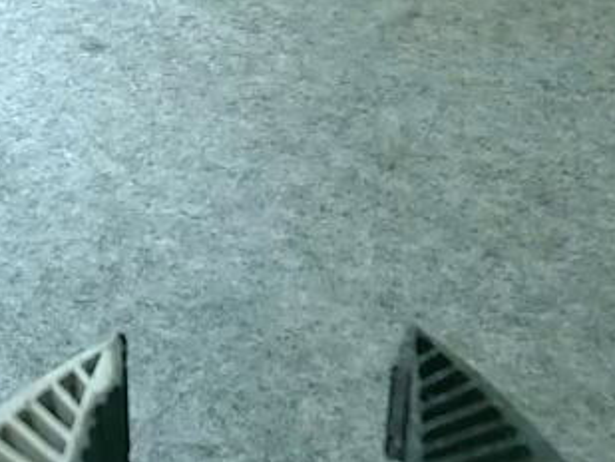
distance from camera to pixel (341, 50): 41.2 centimetres
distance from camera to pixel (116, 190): 33.8 centimetres
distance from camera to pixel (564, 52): 41.5 centimetres
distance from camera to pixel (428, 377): 12.3 centimetres
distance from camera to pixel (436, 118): 37.7 centimetres
